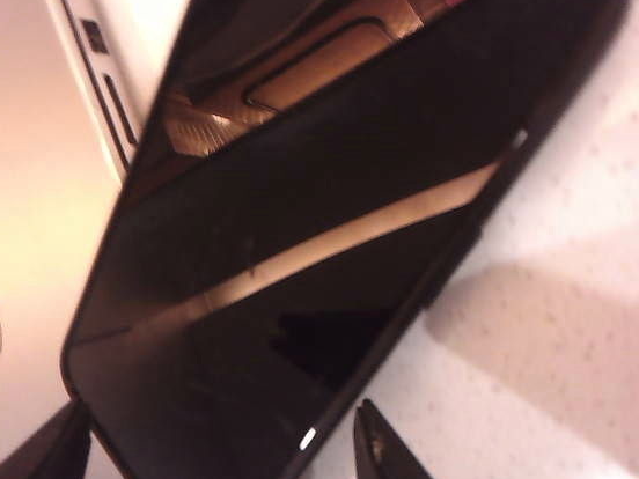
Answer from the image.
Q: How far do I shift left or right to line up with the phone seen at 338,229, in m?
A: Roughly 0.021 meters right.
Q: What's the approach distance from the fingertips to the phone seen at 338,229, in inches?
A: Estimated 1.2 inches.
